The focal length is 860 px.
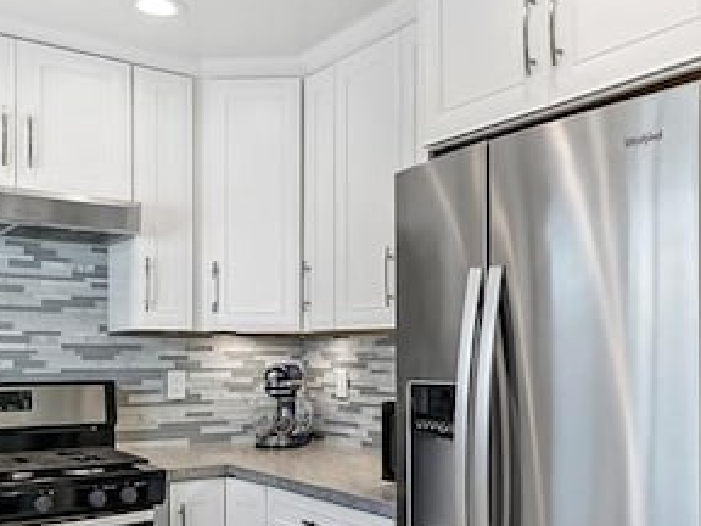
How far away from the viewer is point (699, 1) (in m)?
1.50

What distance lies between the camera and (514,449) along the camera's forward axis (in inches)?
64.8

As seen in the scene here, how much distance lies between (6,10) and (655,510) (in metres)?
2.75

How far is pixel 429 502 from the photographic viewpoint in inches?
76.5

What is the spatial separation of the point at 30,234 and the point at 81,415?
71 cm

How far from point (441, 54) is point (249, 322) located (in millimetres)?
1634

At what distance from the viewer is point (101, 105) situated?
3.42 metres

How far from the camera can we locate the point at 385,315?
2931 mm

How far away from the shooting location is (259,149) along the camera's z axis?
356 cm

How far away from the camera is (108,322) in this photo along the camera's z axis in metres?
3.65

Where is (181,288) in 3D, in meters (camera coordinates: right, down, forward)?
(-0.64, 0.11, 3.49)

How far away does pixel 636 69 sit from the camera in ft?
5.32

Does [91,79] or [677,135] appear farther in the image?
[91,79]

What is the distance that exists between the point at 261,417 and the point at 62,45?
5.52 ft

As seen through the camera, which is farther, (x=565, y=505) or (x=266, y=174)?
(x=266, y=174)

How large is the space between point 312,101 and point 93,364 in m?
1.36

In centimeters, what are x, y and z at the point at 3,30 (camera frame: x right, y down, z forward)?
(-115, -77, 325)

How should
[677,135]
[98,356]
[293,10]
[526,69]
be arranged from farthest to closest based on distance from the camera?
[98,356]
[293,10]
[526,69]
[677,135]

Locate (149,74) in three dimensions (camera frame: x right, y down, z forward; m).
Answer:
(-0.74, -0.70, 3.53)

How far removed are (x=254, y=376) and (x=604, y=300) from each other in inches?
104

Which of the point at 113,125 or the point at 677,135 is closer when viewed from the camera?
the point at 677,135

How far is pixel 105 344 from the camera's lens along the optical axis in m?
3.65

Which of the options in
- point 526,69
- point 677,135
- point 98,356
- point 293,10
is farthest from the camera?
point 98,356
